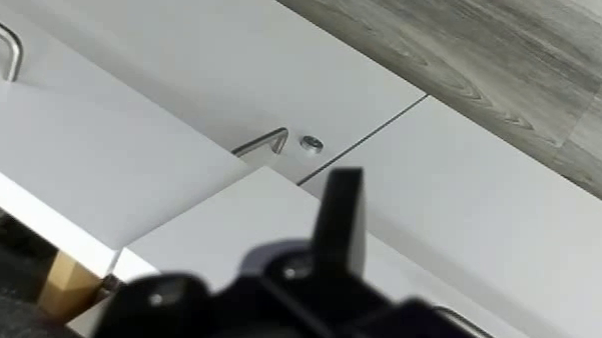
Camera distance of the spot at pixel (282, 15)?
Looking through the camera, the spot at pixel (282, 15) is about 104.6 cm away.
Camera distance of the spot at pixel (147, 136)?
Looking through the camera, the spot at pixel (147, 136) is about 54.2 cm away.
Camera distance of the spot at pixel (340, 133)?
Looking through the camera, the spot at pixel (340, 133) is about 81.7 cm away.
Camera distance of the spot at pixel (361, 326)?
Looking through the camera, the spot at pixel (361, 326) is about 9.5 cm away.
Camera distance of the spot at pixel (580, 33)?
Looking through the camera, the spot at pixel (580, 33) is about 99.8 cm away.
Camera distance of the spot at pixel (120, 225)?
Looking through the camera, the spot at pixel (120, 225) is about 44.9 cm away.
